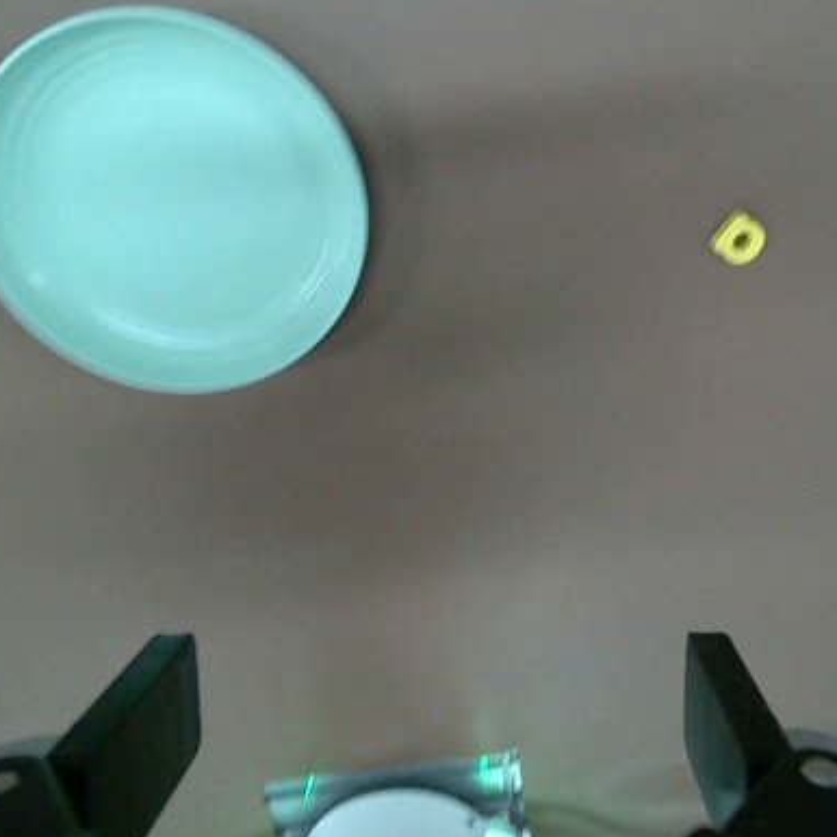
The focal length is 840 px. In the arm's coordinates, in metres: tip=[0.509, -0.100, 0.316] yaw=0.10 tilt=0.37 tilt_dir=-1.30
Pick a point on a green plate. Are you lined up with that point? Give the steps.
Green plate: pixel (165, 211)
Going straight down, the gripper lands at: (435, 190)
Error right in the image ≈ -0.141 m
Error up in the image ≈ -0.003 m
Image right, in the arm's axes = (cos(yaw), sin(yaw)) = (cos(0.10), sin(0.10)) = (0.995, 0.100)
Image up, in the arm's axes = (-sin(yaw), cos(yaw)) = (-0.100, 0.995)
Move = error right × image right + error up × image up = -0.141 × (0.995, 0.100) + (-0.003) × (-0.100, 0.995) = (-0.140, -0.017) m
Target = tip + move = (0.509, -0.100) + (-0.140, -0.017) = (0.369, -0.117) m
Length of the move = √((-0.140)² + (-0.017)²) = 0.141 m
Lined up (within 0.02 m)? 0.141 ≥ 0.02, so no
